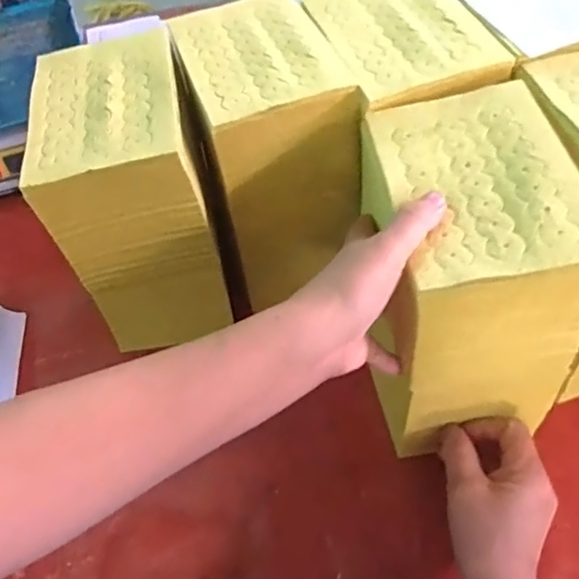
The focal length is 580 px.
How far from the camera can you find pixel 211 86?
436mm

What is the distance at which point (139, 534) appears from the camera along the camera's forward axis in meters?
0.496

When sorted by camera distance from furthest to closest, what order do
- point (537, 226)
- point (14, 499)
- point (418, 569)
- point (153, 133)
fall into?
point (418, 569) > point (153, 133) > point (537, 226) > point (14, 499)

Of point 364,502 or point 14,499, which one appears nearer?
point 14,499

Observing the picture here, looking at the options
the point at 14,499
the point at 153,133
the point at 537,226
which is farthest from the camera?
the point at 153,133

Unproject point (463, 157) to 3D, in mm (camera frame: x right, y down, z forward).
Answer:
(118, -93, 397)

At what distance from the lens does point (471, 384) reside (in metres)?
0.438

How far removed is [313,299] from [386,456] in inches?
9.21

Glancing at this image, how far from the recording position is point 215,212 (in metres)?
0.485

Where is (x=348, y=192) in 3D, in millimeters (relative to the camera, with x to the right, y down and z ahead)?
(49, -87, 495)

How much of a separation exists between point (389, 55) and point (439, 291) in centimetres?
21.1

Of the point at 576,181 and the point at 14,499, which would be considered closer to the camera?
the point at 14,499

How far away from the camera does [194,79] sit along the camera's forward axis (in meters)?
0.443

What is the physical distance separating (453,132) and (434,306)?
138 millimetres

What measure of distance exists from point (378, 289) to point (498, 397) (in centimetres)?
17.2

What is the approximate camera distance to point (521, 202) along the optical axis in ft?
1.204

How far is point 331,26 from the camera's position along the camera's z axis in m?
0.471

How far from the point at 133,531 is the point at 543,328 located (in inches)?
14.27

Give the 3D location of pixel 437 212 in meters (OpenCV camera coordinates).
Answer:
(0.092, -0.052, 0.370)

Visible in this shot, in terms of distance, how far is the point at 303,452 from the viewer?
516 millimetres

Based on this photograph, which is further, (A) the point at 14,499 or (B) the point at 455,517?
(B) the point at 455,517

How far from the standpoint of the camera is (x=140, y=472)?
302 mm

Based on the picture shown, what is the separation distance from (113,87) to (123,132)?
56 mm
